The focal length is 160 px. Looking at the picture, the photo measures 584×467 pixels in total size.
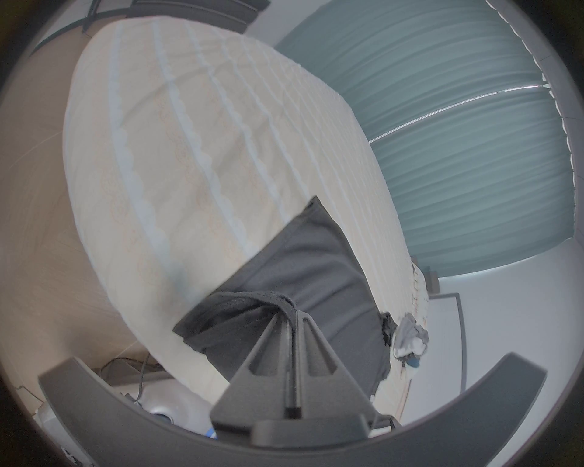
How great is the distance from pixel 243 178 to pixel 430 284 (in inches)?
81.63

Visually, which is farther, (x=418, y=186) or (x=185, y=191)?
(x=418, y=186)

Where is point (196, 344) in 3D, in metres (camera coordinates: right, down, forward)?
(-0.082, 0.096, 0.108)

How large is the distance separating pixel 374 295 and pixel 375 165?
0.872 metres

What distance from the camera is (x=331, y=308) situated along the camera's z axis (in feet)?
0.785

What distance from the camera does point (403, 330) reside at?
535mm

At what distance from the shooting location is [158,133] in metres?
0.115

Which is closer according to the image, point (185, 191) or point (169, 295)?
point (169, 295)

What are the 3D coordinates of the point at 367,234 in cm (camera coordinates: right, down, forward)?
(23.4, 0.1, 45.2)

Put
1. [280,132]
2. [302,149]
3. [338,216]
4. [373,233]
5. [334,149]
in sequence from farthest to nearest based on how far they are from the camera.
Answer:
1. [373,233]
2. [334,149]
3. [338,216]
4. [302,149]
5. [280,132]

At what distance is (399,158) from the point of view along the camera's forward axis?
119.2 centimetres

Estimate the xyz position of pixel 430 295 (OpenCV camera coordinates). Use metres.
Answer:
(1.498, 0.654, 1.281)

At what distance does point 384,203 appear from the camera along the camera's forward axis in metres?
0.782

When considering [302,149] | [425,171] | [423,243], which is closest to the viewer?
[302,149]

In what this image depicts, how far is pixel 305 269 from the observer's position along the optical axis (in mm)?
223

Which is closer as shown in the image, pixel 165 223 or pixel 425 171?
pixel 165 223

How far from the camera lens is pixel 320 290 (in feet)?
0.748

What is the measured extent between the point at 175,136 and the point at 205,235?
4.46 inches

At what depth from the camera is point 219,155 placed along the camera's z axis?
16.5cm

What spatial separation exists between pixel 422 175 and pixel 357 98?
3.015 ft

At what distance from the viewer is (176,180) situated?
128 mm

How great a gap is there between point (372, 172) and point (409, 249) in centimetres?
131.9

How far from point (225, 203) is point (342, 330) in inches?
10.97
